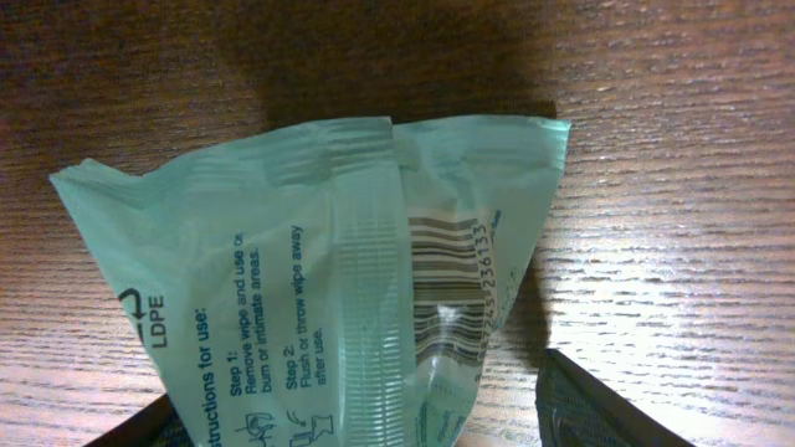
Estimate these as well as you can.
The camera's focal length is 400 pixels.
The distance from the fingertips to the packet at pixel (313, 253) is 5 cm.
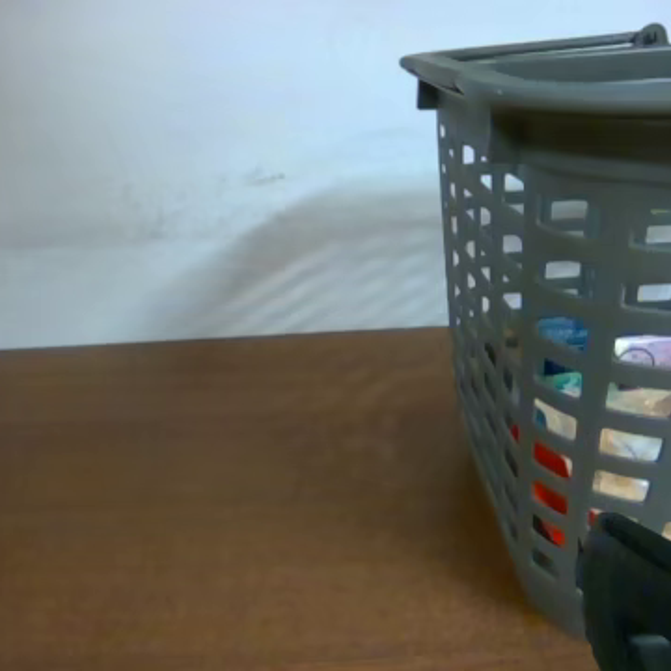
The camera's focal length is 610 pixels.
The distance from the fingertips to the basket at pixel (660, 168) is 17 cm.
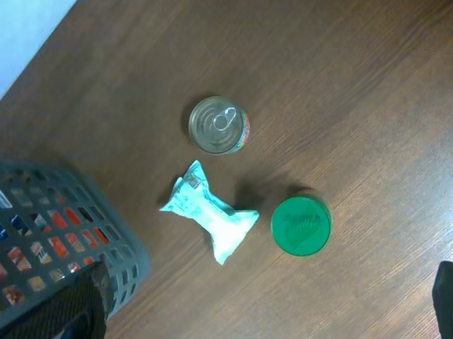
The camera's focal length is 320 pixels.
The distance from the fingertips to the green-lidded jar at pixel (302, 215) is 25 cm.
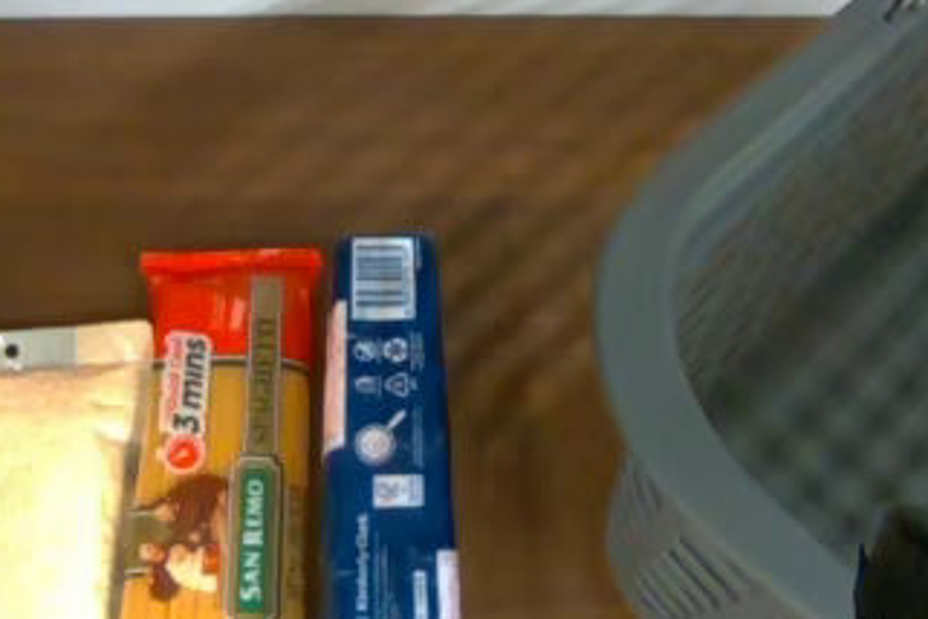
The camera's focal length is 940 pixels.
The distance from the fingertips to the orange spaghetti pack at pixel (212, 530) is 38 cm.
